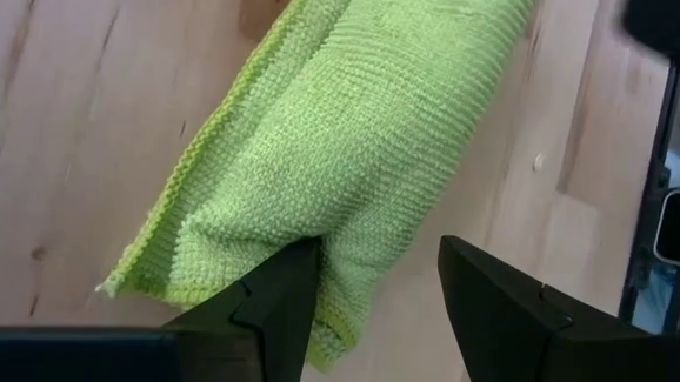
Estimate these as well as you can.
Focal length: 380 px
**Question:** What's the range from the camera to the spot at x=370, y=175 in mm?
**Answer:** about 110 millimetres

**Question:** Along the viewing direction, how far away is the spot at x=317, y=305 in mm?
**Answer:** about 107 millimetres

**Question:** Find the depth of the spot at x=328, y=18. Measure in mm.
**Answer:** about 115 millimetres

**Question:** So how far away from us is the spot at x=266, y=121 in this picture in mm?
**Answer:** about 109 millimetres

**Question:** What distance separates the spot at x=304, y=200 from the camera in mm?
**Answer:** about 104 millimetres

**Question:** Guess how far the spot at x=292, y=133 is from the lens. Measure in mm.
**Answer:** about 106 millimetres

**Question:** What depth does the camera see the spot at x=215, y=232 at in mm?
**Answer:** about 101 millimetres

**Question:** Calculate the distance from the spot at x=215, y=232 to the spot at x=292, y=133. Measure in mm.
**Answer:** about 33 millimetres

